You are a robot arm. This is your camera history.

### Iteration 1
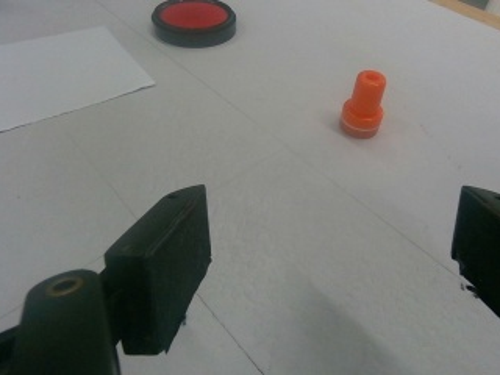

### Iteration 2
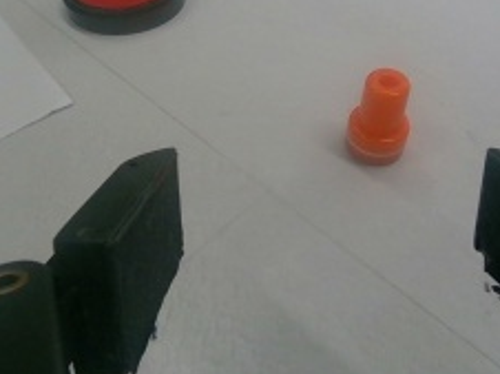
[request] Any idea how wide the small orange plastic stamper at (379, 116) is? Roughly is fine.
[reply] 24 millimeters
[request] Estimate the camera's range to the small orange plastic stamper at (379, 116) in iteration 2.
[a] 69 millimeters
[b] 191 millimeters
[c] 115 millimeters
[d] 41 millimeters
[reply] b
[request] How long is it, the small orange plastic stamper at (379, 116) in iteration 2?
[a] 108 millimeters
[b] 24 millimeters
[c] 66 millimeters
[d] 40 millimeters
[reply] d
